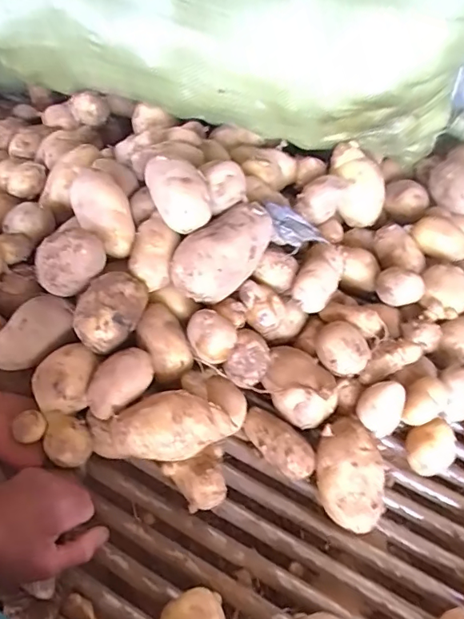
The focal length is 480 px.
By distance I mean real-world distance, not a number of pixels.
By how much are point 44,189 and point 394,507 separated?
555 mm

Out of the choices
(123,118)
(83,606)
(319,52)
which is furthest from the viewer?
(123,118)

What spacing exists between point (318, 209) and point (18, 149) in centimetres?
45.5

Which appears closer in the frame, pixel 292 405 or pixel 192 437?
pixel 192 437

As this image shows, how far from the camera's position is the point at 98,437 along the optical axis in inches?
18.66

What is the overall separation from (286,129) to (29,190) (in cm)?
34.5

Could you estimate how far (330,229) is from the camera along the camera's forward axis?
668mm

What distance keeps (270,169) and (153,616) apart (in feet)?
1.673

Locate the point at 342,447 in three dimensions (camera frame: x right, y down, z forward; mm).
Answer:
(110, 137, 474)

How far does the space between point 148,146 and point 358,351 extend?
352mm

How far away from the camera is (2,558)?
1.263 ft

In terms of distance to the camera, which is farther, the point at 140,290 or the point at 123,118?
the point at 123,118

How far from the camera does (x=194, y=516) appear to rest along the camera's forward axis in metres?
0.477

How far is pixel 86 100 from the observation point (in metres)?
0.688

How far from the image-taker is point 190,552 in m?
0.459

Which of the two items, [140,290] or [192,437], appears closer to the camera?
[192,437]

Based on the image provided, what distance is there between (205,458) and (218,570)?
102 mm

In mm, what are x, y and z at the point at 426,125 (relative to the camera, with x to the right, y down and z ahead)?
(276, -261, 677)

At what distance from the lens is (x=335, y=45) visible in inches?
23.81

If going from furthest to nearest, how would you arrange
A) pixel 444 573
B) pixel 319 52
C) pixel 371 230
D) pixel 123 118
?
pixel 123 118 → pixel 371 230 → pixel 319 52 → pixel 444 573

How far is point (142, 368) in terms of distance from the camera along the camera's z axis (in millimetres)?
457

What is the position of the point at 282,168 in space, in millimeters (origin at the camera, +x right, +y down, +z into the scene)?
(71, -199, 671)

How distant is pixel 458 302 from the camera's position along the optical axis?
0.578 meters
